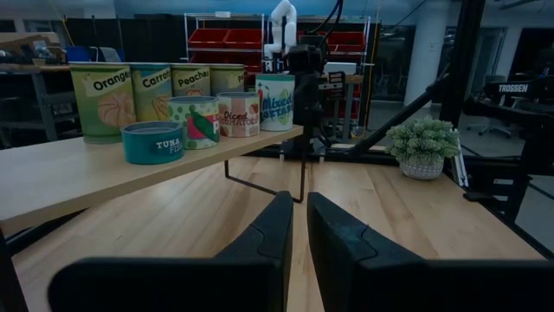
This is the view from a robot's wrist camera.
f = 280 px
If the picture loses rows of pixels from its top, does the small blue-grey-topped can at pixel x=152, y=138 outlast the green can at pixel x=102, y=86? yes
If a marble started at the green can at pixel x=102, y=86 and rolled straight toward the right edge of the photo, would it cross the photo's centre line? yes
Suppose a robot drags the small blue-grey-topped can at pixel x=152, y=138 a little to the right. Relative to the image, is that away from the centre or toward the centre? toward the centre
